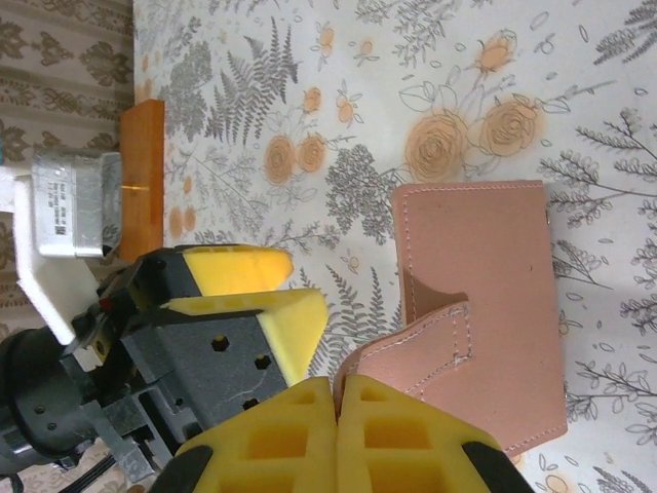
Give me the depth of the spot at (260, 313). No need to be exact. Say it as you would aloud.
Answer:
fourteen centimetres
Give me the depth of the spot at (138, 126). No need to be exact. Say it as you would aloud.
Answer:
fifty-two centimetres
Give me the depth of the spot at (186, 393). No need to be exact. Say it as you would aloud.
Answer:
fourteen centimetres
